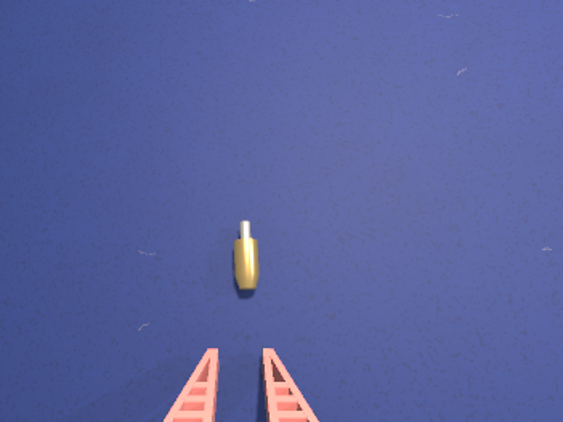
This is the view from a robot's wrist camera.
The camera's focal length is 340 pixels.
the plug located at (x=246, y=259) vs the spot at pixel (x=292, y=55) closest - The plug located at (x=246, y=259).
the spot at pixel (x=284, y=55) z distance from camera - 223 mm.
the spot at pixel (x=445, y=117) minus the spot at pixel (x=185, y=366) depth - 44 mm.
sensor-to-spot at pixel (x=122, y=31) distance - 238 mm.
